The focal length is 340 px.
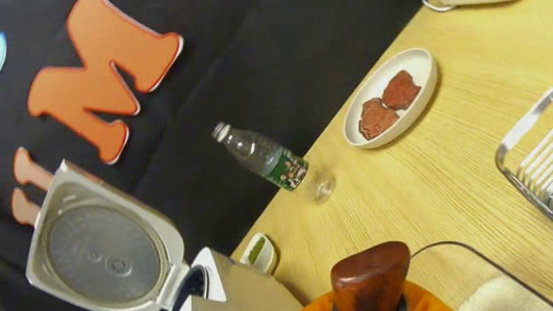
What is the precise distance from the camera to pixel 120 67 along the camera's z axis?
0.656 metres

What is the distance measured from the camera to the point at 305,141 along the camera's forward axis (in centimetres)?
79.0

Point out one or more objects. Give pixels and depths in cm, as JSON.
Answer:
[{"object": "wooden spoon", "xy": [371, 285], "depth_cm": 9.6}]

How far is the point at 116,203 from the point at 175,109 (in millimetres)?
342

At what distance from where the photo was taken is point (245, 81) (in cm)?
71.5

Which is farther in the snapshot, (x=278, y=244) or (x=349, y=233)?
(x=278, y=244)

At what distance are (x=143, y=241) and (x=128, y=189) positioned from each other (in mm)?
368

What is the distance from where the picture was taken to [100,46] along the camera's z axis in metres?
0.628

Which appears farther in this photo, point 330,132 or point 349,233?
point 330,132

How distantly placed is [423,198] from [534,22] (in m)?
0.310

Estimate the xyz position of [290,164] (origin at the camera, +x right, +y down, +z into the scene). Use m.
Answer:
(0.021, 0.017, 0.532)

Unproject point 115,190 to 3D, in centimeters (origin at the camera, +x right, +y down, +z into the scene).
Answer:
(-23.4, 5.8, 43.3)

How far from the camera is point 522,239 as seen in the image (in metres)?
0.208

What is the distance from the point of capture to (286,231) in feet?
2.109

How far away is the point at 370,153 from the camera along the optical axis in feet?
1.690

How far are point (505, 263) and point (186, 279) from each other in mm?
412

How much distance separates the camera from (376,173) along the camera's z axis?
0.470 m

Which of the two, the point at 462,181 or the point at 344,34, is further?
the point at 344,34
